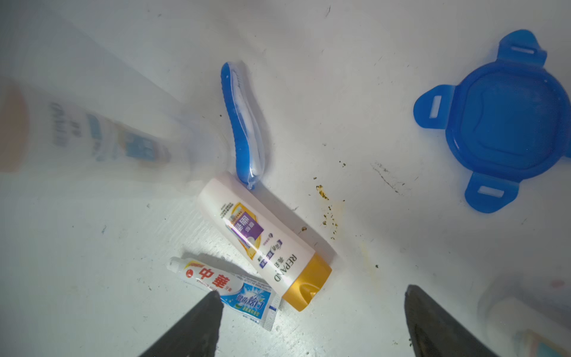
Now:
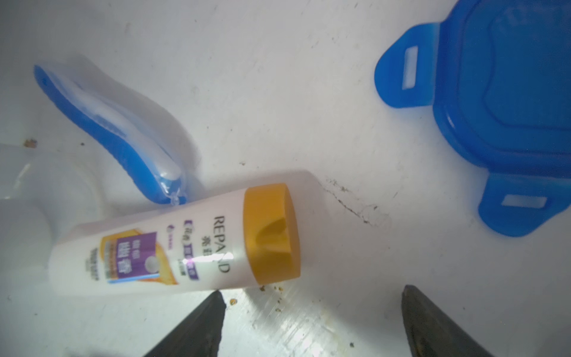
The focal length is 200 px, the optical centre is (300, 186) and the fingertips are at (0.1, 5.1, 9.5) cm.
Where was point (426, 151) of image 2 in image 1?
[438, 155]
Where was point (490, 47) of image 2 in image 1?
[481, 104]
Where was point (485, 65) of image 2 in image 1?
[477, 113]
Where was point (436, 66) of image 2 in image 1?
[450, 109]
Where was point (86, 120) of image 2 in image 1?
[234, 112]
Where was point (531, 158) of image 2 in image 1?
[497, 168]
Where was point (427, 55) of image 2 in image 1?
[446, 101]
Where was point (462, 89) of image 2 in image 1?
[463, 123]
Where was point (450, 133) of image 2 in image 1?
[454, 147]
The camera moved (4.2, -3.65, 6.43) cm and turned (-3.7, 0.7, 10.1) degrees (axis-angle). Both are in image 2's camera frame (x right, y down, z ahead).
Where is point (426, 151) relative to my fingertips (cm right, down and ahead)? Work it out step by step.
Match in image 1: (438, 155)
Lens distortion: small
Without the rotation = (438, 155) rotated by (3.7, -0.7, -10.1) degrees = (428, 118)
Disparity in y = 118 − 151 = -33 px
Pixels from centre = 118 − 186 = -68 px
Depth = (focal length × move down − pixels from centre × move ahead) ÷ disparity = (200 × (-3.65) − (-68) × 6.43) ÷ (-33) = (-730 − (-437.24)) ÷ (-33) = -292.76 ÷ (-33) = 8.9 cm
Right of the camera = (x − centre x) × depth ÷ focal length = (426 − 300) × 8.9 ÷ 200 = 5.6 cm
Down from the camera = (y − centre y) × depth ÷ focal length = (151 − 186) × 8.9 ÷ 200 = -1.6 cm
Offset = (right, down, depth) − fingertips = (5.6, -1.6, 8.9) − (0.1, 5.1, 9.5) = (5.5, -6.7, -0.6) cm
Between the fingers? no
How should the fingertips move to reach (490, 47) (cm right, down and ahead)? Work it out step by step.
Match in image 1: (481, 104)
Lens distortion: small
Without the rotation = (481, 104) rotated by (3.7, -0.7, -10.1) degrees = (464, 58)
Disparity in x = 464 − 490 = -26 px
Pixels from centre = 464 − 300 = 164 px
Depth = (focal length × move right − pixels from centre × move ahead) ÷ disparity = (200 × 4.2 − 164 × 6.43) ÷ (-26) = (840 − 1054.52) ÷ (-26) = -214.52 ÷ (-26) = 8.3 cm
Right of the camera ≈ 7.9 cm
Down from the camera ≈ -5.4 cm
Offset = (right, down, depth) − fingertips = (7.9, -5.4, 8.3) − (0.1, 5.1, 9.5) = (7.8, -10.5, -1.2) cm
Between the fingers? no
